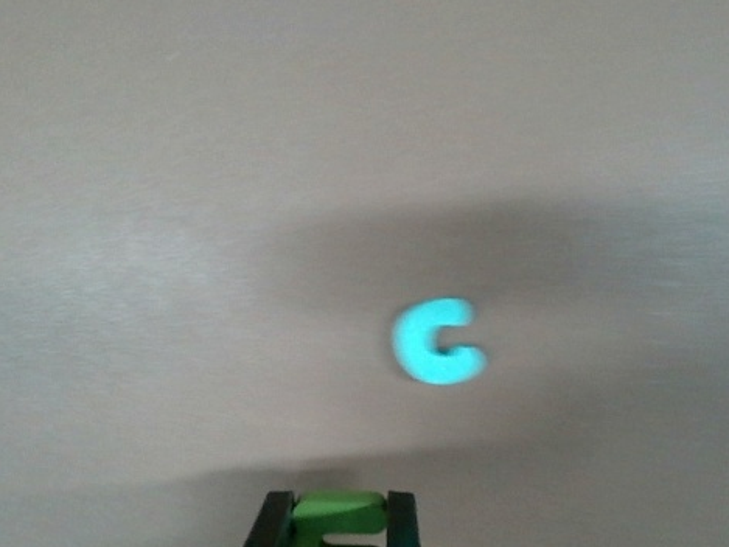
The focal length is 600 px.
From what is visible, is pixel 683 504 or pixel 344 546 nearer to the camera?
pixel 344 546

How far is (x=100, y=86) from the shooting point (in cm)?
17.8

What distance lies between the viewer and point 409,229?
0.178 meters

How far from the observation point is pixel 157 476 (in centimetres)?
17.9

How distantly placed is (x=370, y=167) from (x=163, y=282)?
0.069 metres

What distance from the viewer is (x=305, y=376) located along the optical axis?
179mm

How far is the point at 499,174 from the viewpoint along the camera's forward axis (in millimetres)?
178

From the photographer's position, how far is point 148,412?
0.587ft

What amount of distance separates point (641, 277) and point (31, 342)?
18.2 centimetres

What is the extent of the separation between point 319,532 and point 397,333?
61mm

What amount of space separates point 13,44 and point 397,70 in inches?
4.33

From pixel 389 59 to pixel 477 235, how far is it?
57 mm

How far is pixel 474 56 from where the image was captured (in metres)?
0.177

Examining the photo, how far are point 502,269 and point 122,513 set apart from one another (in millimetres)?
137

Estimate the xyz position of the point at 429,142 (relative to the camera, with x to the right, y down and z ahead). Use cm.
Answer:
(1.9, -3.8, 17.8)

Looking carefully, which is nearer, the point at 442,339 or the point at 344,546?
the point at 344,546

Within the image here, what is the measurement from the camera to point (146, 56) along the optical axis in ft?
0.583

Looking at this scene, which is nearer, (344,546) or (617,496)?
(344,546)

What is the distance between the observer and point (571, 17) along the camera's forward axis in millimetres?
177

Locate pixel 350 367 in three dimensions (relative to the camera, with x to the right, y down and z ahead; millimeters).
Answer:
(-4, 28, 179)

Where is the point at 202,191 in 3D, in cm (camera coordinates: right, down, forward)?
(-4.7, -2.4, 17.8)
